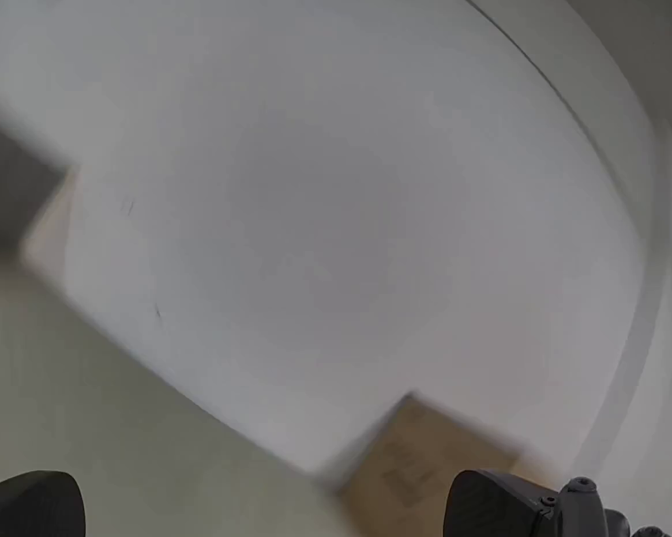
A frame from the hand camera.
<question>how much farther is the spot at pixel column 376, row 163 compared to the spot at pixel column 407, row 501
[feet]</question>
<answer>1.5 feet</answer>
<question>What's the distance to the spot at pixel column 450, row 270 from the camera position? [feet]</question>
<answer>4.3 feet</answer>
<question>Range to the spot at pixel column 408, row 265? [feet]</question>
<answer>4.1 feet</answer>
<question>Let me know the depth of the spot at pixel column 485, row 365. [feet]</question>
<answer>4.4 feet</answer>
